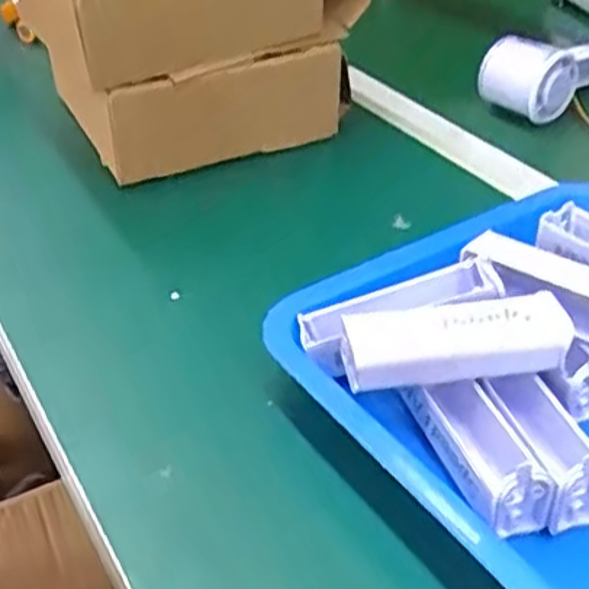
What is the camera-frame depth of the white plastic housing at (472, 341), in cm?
39.1
